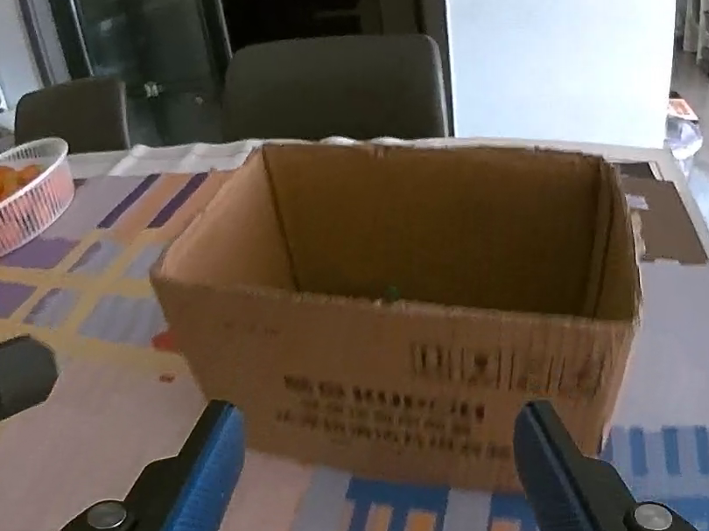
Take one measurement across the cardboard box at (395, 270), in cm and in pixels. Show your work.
Physical span ≈ 20.4 cm
Edges: (390, 479), (399, 145)
Apparent span = sqrt((399 - 390)^2 + (479 - 145)^2) = 334 px
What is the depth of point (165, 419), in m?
0.37
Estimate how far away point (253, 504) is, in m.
0.31
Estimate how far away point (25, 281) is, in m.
0.54
